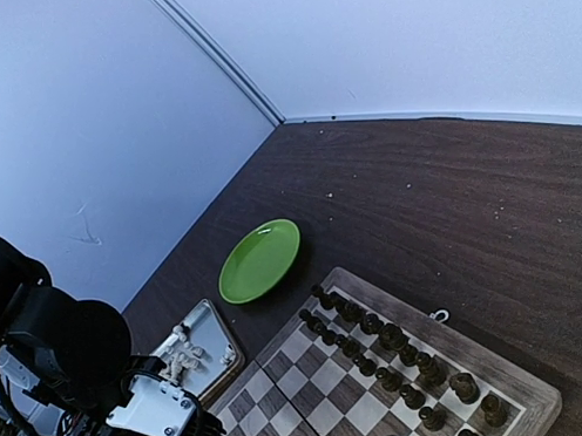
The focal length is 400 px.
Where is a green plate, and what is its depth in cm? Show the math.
Location: (261, 258)
Opposite edges: (225, 300), (294, 223)
Size in the image = √((294 - 225)² + (300 - 223)²) = 103 px
Actual size ≈ 15.1 cm
Distance = focal length · actual size / size in the image = 400 · 15.1 / 103 = 58.6 cm
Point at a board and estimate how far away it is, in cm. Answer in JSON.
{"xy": [305, 419], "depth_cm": 34.4}
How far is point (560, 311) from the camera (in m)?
0.25
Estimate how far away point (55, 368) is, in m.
0.23
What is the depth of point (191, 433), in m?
0.26
